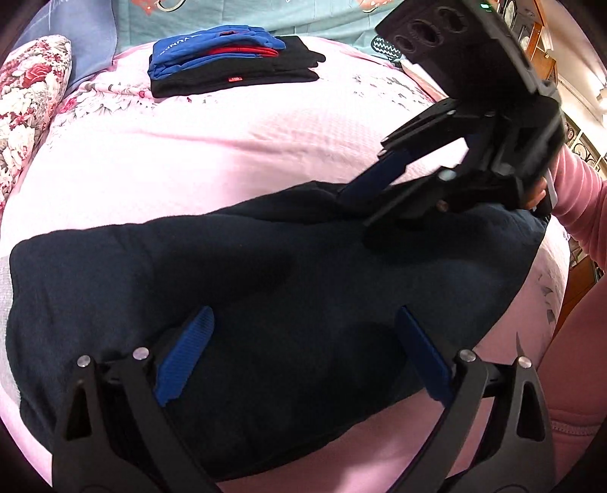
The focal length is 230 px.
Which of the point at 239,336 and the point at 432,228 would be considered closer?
the point at 239,336

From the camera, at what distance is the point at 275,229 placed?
0.426ft

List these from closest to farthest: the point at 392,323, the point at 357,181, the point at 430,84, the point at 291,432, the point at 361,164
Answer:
the point at 291,432, the point at 392,323, the point at 357,181, the point at 361,164, the point at 430,84

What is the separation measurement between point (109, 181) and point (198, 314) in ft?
0.556

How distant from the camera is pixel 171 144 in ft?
0.628

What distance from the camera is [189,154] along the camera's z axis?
0.187 m

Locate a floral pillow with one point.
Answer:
[26,102]

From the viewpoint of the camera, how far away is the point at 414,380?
0.312 feet

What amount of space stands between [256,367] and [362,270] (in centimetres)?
7.7

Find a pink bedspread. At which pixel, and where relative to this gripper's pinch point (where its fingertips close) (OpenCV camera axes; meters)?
(227,151), offset (-0.070, -0.119, 0.068)

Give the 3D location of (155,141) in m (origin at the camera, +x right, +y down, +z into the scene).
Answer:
(-0.154, -0.104, 0.190)

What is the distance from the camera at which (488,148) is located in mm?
69

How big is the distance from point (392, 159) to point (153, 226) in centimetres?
14.7

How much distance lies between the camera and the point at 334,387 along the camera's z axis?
0.090 meters

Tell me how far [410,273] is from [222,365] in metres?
0.116

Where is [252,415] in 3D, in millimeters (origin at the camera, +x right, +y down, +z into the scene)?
(-21, 74, 77)

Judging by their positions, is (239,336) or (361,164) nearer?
(239,336)

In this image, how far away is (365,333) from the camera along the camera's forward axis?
0.350 feet

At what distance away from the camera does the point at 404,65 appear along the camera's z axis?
0.565 m
